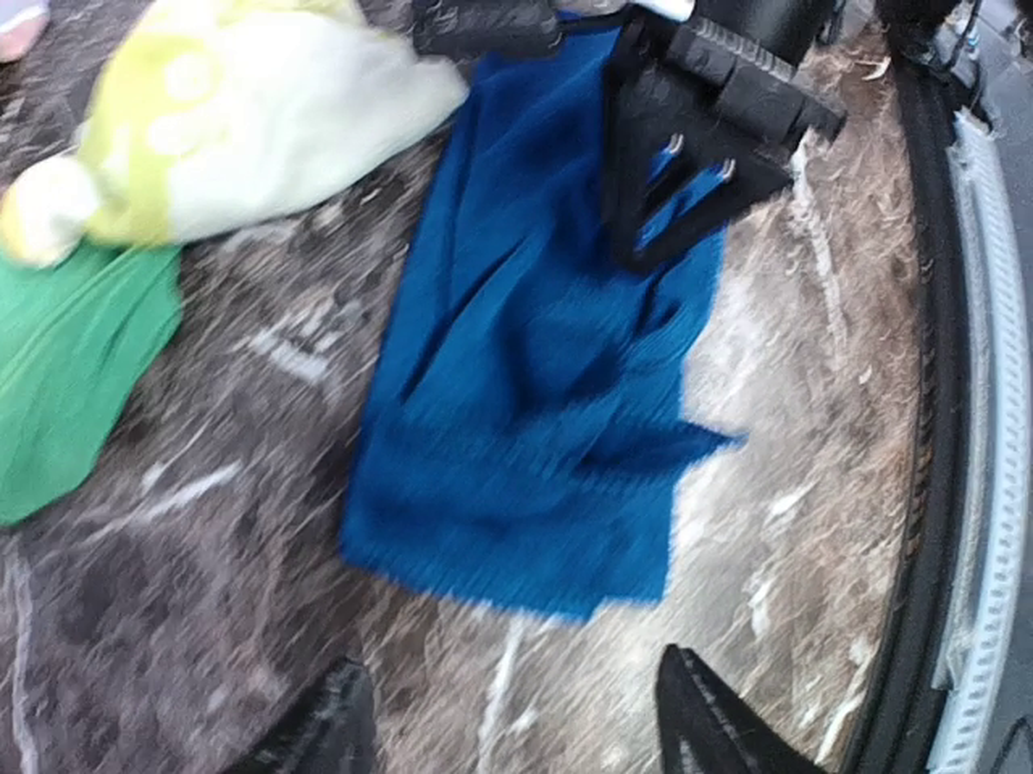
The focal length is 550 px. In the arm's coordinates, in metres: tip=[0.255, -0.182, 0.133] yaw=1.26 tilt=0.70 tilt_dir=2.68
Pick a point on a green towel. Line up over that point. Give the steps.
Green towel: at (87, 323)
Where the gripper would land: (476, 608)
Error right in the picture ≈ -0.167 m
Error up in the picture ≈ 0.107 m
Picture right, in the arm's axes = (cos(yaw), sin(yaw)) = (cos(1.26), sin(1.26)) = (0.306, 0.952)
Picture up, in the arm's axes = (-sin(yaw), cos(yaw)) = (-0.952, 0.306)
Move = error right × picture right + error up × picture up = -0.167 × (0.306, 0.952) + 0.107 × (-0.952, 0.306) = (-0.153, -0.126) m
Target = tip + move = (0.255, -0.182) + (-0.153, -0.126) = (0.102, -0.308) m
Distance to move = √((-0.153)² + (-0.126)²) = 0.198 m
Already lined up (within 0.02 m)? 0.198 ≥ 0.02, so no
